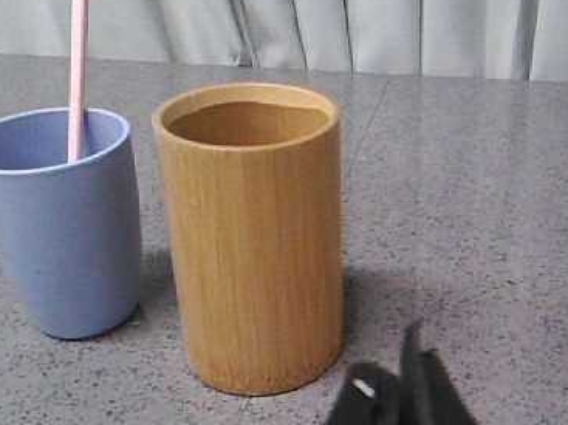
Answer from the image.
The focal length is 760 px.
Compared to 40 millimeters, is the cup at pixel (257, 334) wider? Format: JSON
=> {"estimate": true}
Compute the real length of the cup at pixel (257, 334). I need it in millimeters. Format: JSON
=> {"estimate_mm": 149}
